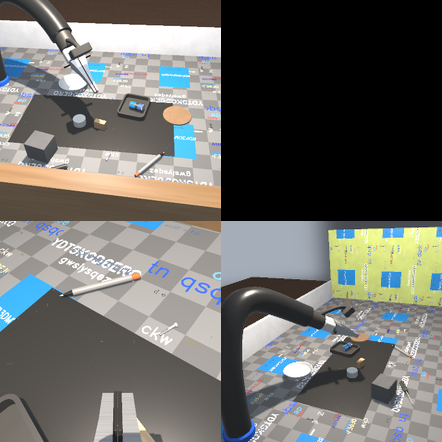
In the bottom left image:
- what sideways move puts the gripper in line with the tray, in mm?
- 113 mm to the left, more or less.
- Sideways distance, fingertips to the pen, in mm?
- Something like 21 mm to the left.
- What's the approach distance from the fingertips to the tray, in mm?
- The tray: 94 mm.
